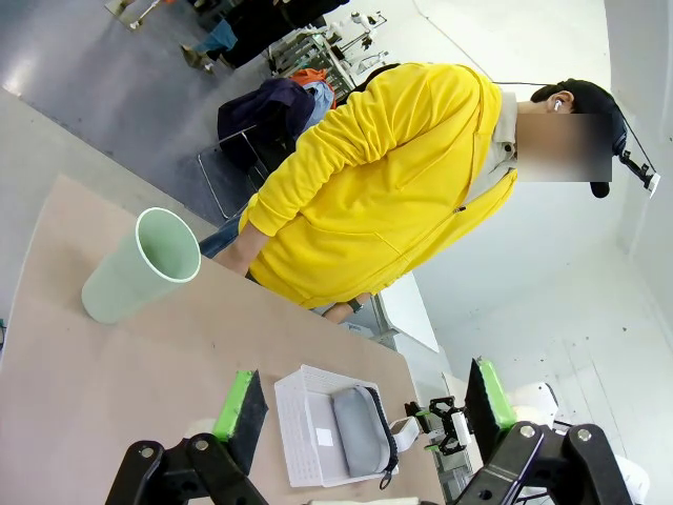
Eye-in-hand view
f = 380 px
distance from camera to pixel (639, 288)? Answer in inches.
113.1 in.

Between the basket located at (305, 421) and the pouch located at (363, 433), which is at greater depth?
The pouch.

How far from the camera would you say pixel (38, 433) is? Answer in inches.
10.8 in.

Between pixel (164, 211) and pixel (165, 107), which is nearer the lens?
Pixel (164, 211).

Quick one: depth of pixel (338, 476)? Answer in inches.
26.4 in.

